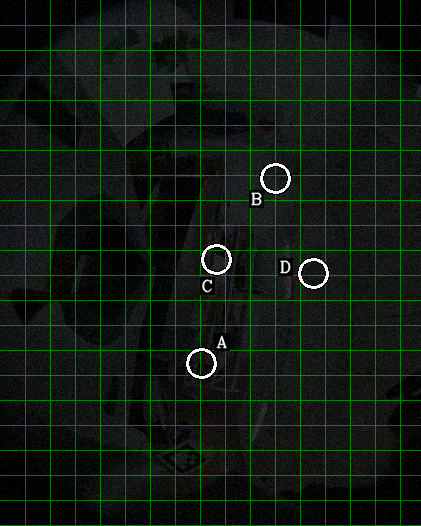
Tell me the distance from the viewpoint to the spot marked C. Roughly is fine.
roughly 241cm
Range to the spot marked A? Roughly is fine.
roughly 215cm
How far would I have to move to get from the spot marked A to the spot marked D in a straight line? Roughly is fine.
roughly 283cm
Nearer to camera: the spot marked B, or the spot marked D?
the spot marked B
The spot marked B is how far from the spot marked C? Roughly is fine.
roughly 176cm
